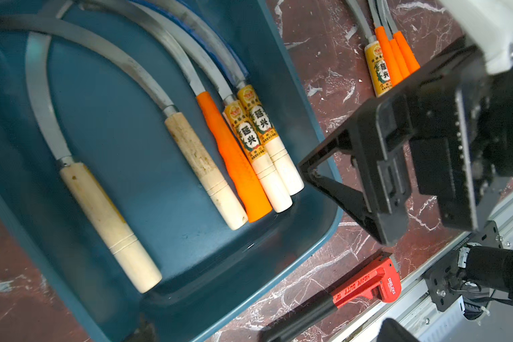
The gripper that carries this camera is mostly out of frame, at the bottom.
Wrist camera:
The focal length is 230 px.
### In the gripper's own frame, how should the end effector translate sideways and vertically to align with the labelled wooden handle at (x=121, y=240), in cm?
Left: 14 cm; down: 4 cm

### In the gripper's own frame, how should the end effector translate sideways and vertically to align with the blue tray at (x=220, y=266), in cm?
Left: 5 cm; down: 9 cm

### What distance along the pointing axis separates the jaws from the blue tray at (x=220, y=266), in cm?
About 13 cm

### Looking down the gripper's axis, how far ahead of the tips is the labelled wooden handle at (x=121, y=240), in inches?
About 4 in

